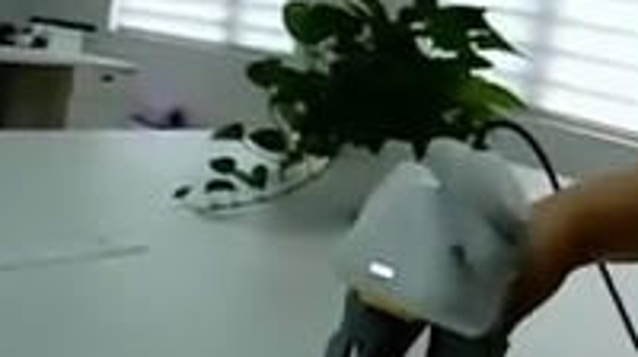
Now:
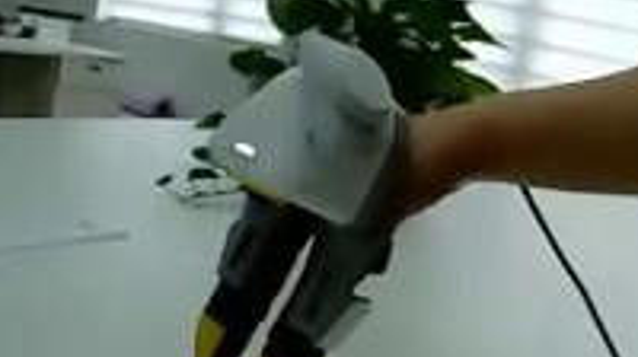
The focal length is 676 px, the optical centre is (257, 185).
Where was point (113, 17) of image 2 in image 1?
[125, 27]
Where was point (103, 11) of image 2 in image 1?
[115, 21]
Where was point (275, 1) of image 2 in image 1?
[292, 11]
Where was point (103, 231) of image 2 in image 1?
[121, 245]
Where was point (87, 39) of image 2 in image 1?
[99, 49]
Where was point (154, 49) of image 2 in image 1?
[167, 59]
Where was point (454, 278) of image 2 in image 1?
hidden
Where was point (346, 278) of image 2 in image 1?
moved
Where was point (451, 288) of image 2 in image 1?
hidden
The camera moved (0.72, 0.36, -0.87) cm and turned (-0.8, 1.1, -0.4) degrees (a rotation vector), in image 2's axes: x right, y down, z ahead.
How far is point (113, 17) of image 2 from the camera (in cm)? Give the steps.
In image 1: (125, 27)
Lens distortion: too large to triangulate
Estimated depth ≈ 433.4 cm
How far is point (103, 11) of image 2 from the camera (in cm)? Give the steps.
In image 1: (115, 21)
Lens distortion: too large to triangulate
Estimated depth ≈ 442.3 cm
